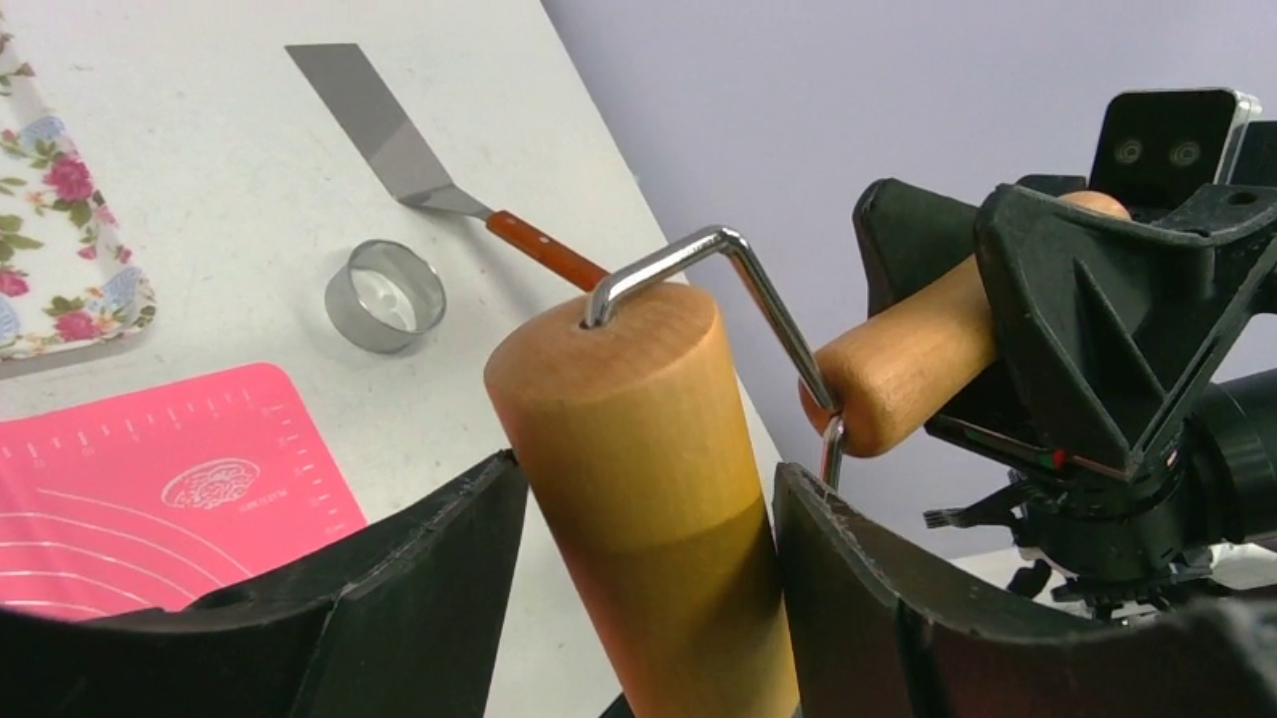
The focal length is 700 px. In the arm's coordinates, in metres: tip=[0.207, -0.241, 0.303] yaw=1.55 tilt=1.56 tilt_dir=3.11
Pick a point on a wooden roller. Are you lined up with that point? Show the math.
Wooden roller: pixel (901, 362)
Where the gripper would land if it went straight down: (161, 701)
Error right in the picture ~ 0.032 m
Error up in the picture ~ 0.024 m
Picture right, in the arm's axes = (cos(yaw), sin(yaw)) = (cos(1.55), sin(1.55)) = (0.021, 1.000)
Picture up, in the arm's axes = (-sin(yaw), cos(yaw)) = (-1.000, 0.021)
Move = error right * picture right + error up * picture up = 0.032 * (0.021, 1.000) + 0.024 * (-1.000, 0.021) = (-0.023, 0.033) m
Target = tip + move = (0.207, -0.241) + (-0.023, 0.033) = (0.184, -0.208) m
Distance to move = sqrt((-0.023)**2 + 0.033**2) = 0.040 m
Lined up (within 0.02 m)? 0.040 >= 0.02, so no
